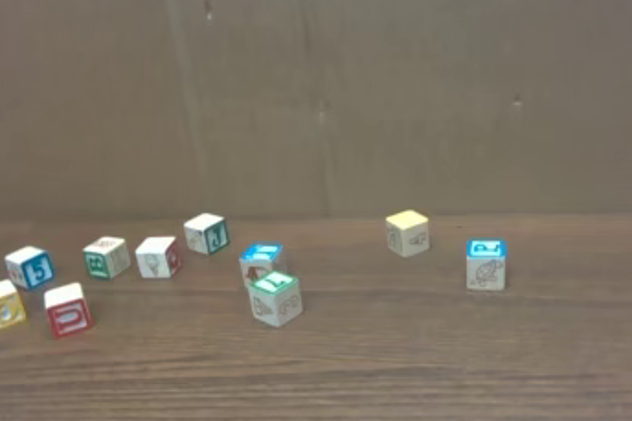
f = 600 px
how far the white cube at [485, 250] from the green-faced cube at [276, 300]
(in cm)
The Euclidean distance from the white cube at [485, 250] to the green-faced cube at [276, 300] measures 16.9 centimetres.

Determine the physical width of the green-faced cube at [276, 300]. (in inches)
The estimated width of the green-faced cube at [276, 300] is 1.5 inches.

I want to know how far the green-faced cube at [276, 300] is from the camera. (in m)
The z-distance from the camera to the green-faced cube at [276, 300] is 0.460 metres.

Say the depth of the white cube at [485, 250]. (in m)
The distance between the lens and the white cube at [485, 250] is 0.469 metres.

